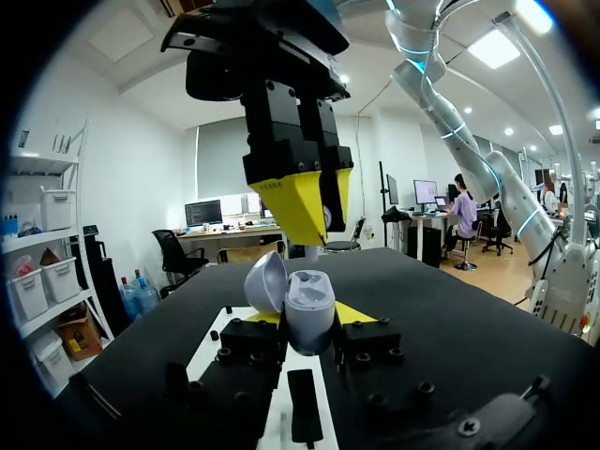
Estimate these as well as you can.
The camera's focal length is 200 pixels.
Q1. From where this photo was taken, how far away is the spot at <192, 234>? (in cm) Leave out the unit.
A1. 216.8

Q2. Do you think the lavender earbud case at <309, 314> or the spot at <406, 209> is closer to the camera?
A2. lavender earbud case at <309, 314>

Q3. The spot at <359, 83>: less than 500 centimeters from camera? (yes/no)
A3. yes

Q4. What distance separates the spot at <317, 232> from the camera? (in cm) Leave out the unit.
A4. 8.5

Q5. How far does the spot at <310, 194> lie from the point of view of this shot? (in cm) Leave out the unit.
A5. 7.8

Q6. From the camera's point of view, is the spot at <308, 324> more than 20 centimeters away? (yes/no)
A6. no

